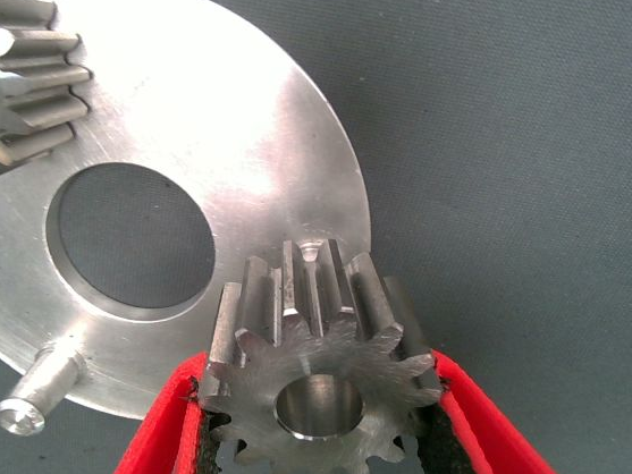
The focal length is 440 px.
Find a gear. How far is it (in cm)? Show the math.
Location: (316, 378)
Edges: (245, 269), (366, 461)
Apparent size = √((366 − 245)² + (461 − 269)²) = 227 px
True size ≈ 4.3 cm
Distance from the camera = focal length × true size ÷ apparent size = 440 × 4.3 ÷ 227 = 8.3 cm
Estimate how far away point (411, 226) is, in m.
0.123
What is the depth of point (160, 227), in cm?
12.8
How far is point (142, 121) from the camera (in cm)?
10.8
